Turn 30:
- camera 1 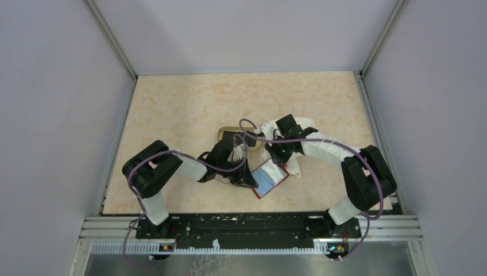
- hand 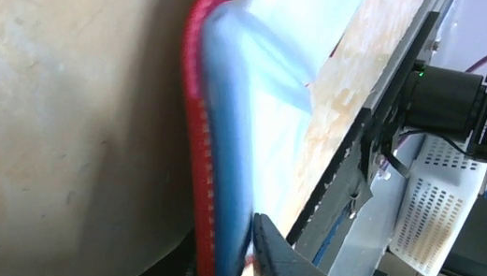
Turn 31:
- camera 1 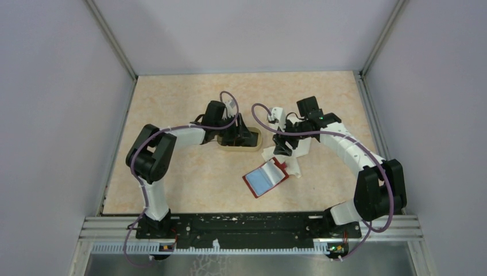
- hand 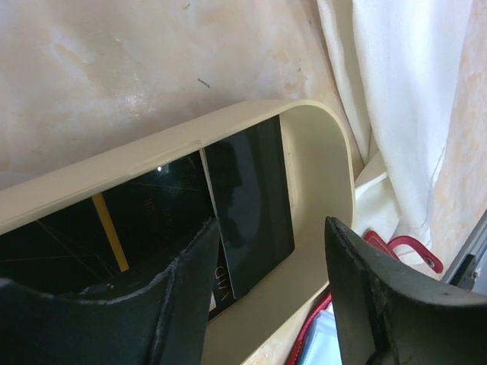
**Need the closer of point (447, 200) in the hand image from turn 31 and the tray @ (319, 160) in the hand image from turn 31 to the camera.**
tray @ (319, 160) in the hand image from turn 31

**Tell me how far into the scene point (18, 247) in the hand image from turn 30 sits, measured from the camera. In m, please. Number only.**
0.082

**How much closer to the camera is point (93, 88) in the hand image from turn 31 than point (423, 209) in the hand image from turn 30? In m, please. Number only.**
0.616

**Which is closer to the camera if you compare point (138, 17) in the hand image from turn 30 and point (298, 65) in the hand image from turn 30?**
point (138, 17) in the hand image from turn 30

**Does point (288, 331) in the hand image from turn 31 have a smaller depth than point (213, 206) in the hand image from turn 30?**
No

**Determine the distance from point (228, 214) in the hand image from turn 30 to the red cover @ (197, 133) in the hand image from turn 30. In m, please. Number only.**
0.022

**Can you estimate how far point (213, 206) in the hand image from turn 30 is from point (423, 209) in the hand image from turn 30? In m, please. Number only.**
0.734

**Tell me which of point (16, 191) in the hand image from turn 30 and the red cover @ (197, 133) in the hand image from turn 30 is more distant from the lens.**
red cover @ (197, 133) in the hand image from turn 30

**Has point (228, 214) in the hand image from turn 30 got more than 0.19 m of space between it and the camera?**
No

